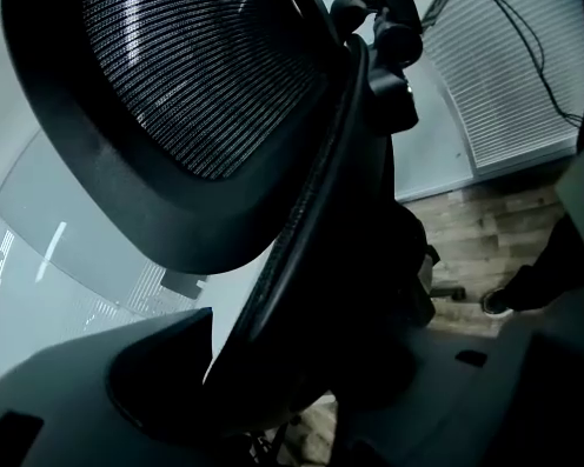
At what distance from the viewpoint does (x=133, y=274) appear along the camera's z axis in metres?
0.791

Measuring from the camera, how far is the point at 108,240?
0.713 m

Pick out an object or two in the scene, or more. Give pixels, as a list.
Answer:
- backrest (190,51)

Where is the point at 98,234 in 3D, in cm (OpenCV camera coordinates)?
(-111.6, 2.7, 67.5)

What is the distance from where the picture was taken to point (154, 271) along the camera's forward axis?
2.847 ft

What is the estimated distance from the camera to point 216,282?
3.123 feet

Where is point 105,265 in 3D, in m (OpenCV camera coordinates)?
(-1.065, 0.210, 0.691)

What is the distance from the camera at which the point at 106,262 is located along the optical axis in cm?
69.7

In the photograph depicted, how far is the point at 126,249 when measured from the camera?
776mm

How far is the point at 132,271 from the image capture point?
78.8 cm

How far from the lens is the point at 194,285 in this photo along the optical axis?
987 millimetres
